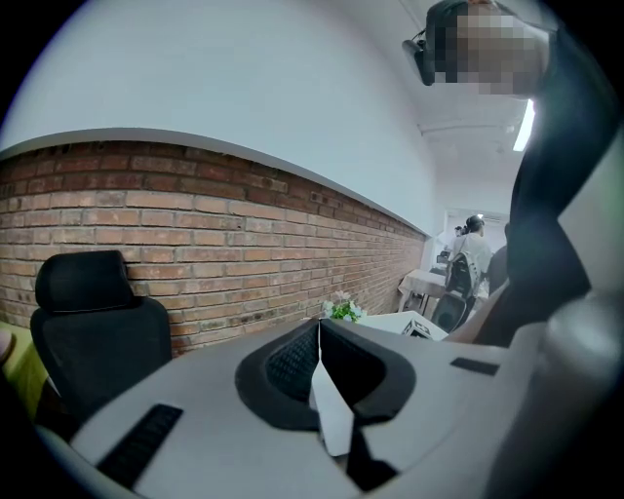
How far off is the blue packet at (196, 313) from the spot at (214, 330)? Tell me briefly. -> I can't find the blue packet in this picture.
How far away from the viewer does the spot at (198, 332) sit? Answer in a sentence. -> The picture puts the spot at (198, 332) at a depth of 0.46 m.
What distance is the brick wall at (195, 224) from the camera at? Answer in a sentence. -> The camera depth at the brick wall at (195, 224) is 0.42 m.
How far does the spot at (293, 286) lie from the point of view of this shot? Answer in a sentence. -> The distance between the camera and the spot at (293, 286) comes out to 0.74 m.
